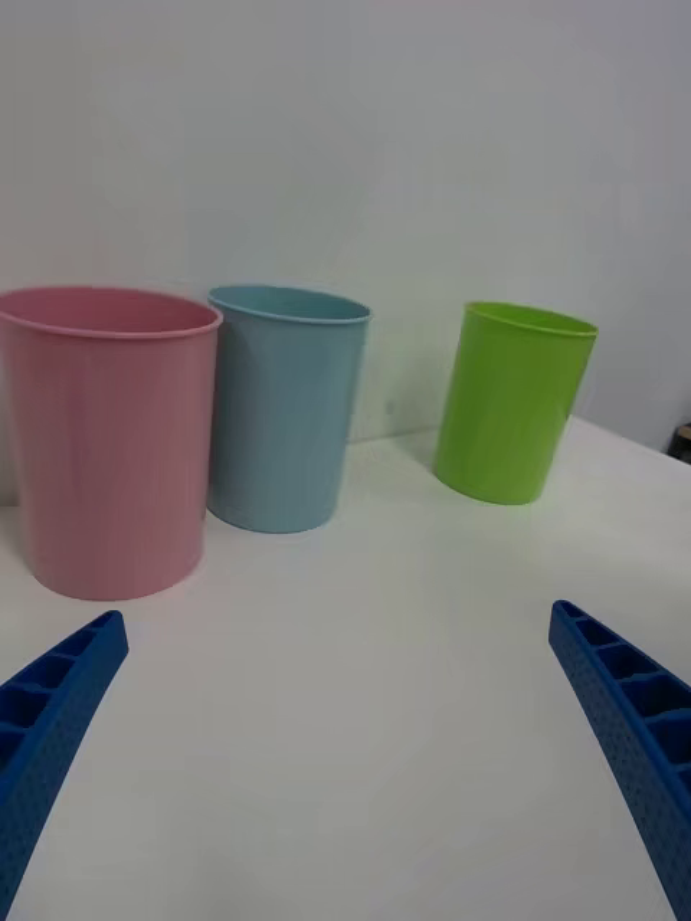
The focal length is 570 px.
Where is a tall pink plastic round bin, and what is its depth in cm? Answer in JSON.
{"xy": [111, 420], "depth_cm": 38.7}
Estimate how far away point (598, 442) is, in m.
0.99
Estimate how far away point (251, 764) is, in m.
0.33
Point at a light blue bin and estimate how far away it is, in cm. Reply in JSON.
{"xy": [287, 382], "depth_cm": 50.1}
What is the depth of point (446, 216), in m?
0.72
